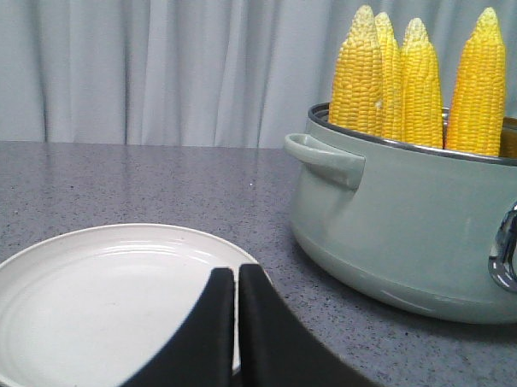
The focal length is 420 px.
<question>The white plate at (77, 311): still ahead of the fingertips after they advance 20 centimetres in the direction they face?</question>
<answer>No.</answer>
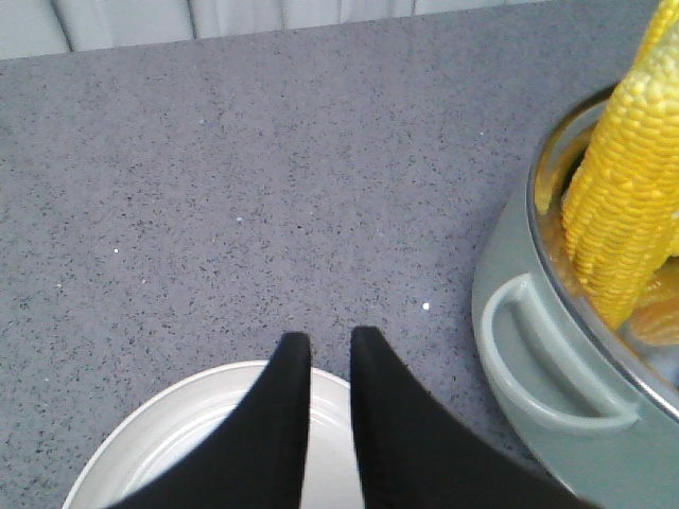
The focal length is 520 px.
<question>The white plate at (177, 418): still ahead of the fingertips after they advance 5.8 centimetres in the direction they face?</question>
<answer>Yes.</answer>
